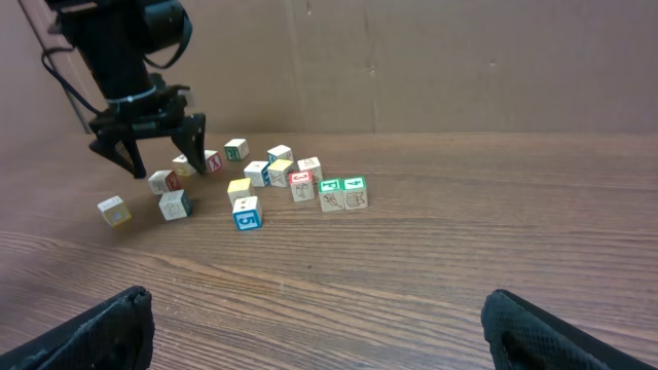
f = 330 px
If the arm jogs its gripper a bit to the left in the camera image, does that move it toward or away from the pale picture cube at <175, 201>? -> toward
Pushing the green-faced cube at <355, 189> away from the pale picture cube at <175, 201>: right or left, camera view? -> right
